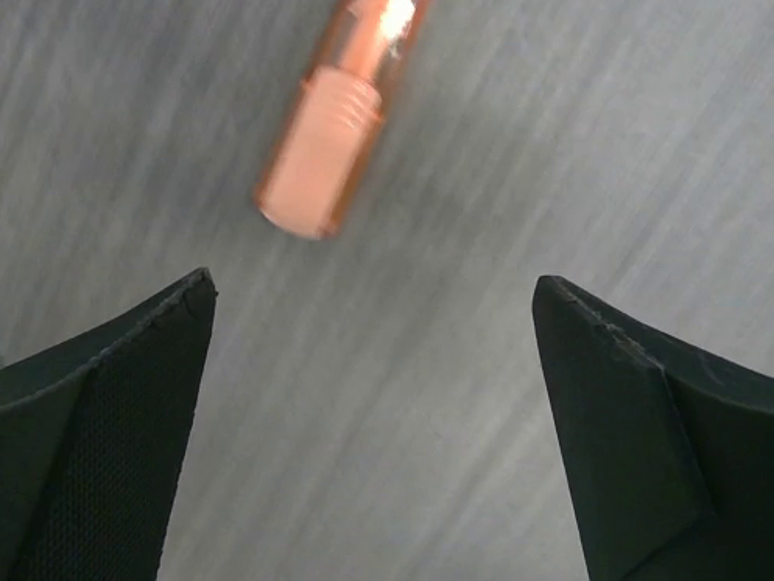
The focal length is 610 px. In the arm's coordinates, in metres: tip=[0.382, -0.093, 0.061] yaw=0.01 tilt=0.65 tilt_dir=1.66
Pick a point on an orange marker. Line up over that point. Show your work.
Orange marker: at (304, 195)
Where the gripper would land: (390, 235)
Error right in the picture ~ -0.024 m
Error up in the picture ~ 0.016 m
Picture right, in the arm's axes = (cos(yaw), sin(yaw)) = (cos(0.01), sin(0.01)) = (1.000, 0.010)
Picture up, in the arm's axes = (-sin(yaw), cos(yaw)) = (-0.010, 1.000)
Move = error right * picture right + error up * picture up = -0.024 * (1.000, 0.010) + 0.016 * (-0.010, 1.000) = (-0.024, 0.016) m
Target = tip + move = (0.382, -0.093) + (-0.024, 0.016) = (0.358, -0.077) m
Length of the move = sqrt((-0.024)**2 + 0.016**2) = 0.029 m
Lined up to begin with (within 0.02 m)? 0.029 >= 0.02, so no
